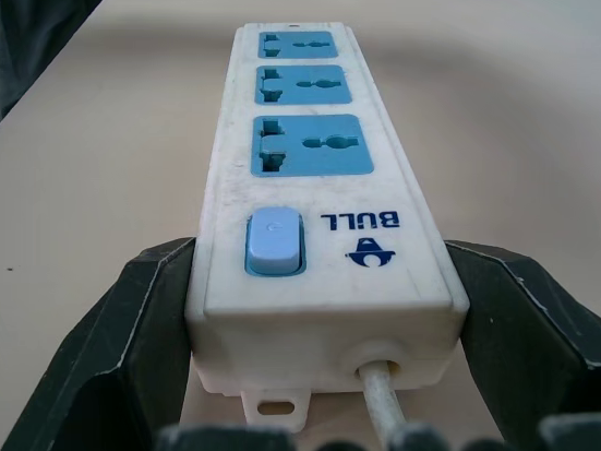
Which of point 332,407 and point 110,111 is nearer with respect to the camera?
point 332,407

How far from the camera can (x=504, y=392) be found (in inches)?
2.92

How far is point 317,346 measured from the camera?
84 millimetres

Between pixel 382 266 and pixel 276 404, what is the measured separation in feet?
0.137

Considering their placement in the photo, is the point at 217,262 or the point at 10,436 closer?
the point at 10,436

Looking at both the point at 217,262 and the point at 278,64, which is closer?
the point at 217,262

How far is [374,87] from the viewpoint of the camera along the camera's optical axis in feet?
0.479

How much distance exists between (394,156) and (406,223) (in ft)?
0.089

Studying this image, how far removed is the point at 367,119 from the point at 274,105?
3.0cm

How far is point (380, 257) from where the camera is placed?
0.087m

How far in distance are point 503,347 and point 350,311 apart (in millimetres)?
26

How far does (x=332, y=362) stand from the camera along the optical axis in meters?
0.087

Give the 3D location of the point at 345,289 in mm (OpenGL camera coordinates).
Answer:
(8, -12, -81)

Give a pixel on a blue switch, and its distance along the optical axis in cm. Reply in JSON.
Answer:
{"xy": [272, 241], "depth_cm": 8.6}

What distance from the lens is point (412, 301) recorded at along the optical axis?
8.0 centimetres

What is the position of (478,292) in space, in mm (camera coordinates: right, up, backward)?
(33, -13, -82)

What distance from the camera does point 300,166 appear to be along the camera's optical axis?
0.364 ft

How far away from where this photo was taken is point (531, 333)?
0.221 feet
